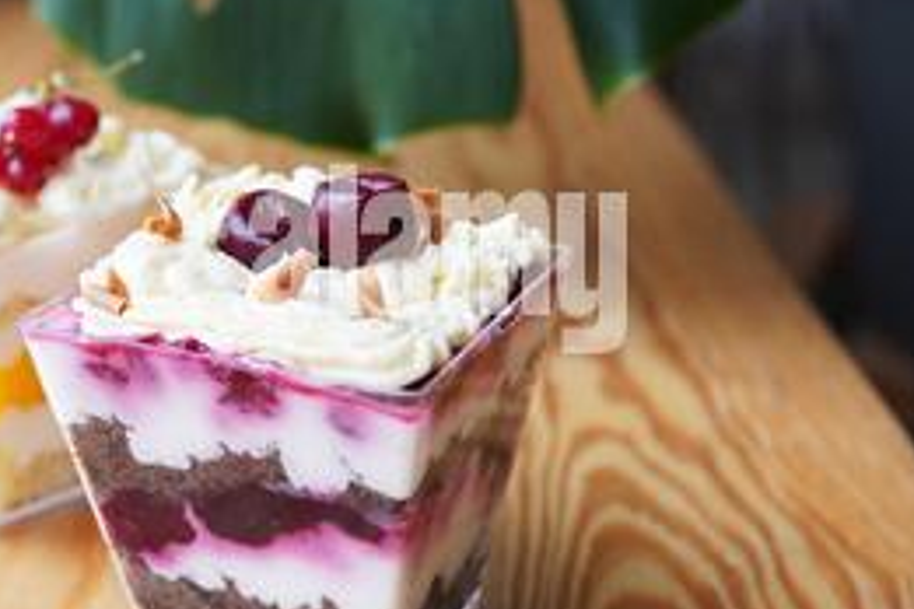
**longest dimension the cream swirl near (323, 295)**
~2.9 inches

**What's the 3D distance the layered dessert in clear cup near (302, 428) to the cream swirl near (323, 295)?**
~0.9 inches

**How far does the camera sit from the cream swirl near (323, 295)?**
~16.0 inches

